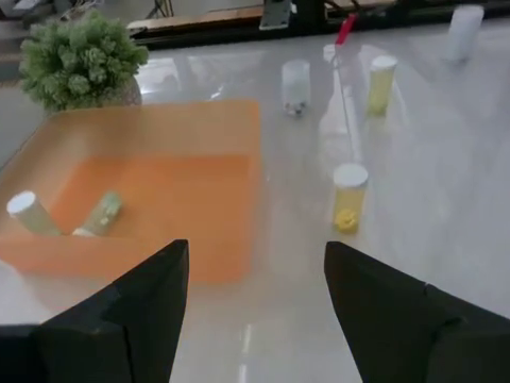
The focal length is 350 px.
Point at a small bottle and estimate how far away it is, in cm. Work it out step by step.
Pixel: (350, 175)
Endpoints: (336, 198), (363, 198)
Span in pixels = 363 − 336 = 27 px
Real span ≈ 2.1 cm
Depth = focal length × real span ÷ span in pixels = 350 × 2.1 ÷ 27 = 27.2 cm
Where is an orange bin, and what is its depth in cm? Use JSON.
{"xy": [166, 153], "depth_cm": 41.6}
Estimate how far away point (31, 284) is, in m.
0.314
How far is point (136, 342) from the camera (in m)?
0.063
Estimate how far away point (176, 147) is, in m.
0.407
